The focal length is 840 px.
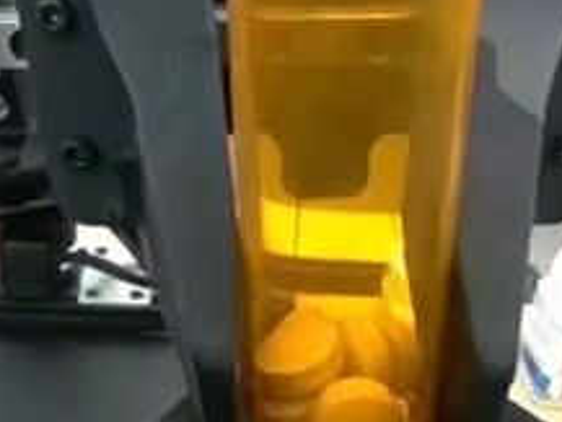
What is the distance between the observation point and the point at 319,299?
0.280 feet

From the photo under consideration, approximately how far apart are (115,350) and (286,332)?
48.1cm

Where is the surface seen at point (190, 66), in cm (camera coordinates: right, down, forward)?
(-1.2, -1.9, 10.8)

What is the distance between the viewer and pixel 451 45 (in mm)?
76

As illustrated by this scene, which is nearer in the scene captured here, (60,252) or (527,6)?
(527,6)

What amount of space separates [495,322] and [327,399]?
1.9 cm

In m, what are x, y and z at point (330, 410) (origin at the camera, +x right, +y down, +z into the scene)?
(0.005, 0.021, 0.088)

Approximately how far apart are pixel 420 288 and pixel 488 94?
0.032 m

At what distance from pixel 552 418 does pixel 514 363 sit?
16.58 inches

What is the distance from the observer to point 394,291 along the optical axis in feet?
0.279

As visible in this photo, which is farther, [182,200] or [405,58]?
[182,200]

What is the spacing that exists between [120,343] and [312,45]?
50.5 cm

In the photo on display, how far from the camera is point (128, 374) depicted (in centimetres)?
53.2

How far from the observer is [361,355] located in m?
0.087

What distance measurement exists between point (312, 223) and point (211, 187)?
1.8cm

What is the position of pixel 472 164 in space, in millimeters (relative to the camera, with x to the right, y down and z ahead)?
(22, -5, 99)

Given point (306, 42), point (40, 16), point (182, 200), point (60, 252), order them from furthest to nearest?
point (60, 252), point (40, 16), point (182, 200), point (306, 42)

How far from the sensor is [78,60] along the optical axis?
0.128m

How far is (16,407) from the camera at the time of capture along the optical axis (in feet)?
1.618

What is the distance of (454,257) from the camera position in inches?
3.54

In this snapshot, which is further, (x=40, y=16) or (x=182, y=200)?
(x=40, y=16)

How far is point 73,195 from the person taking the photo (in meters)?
0.145

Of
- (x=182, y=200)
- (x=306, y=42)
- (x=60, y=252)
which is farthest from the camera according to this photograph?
(x=60, y=252)
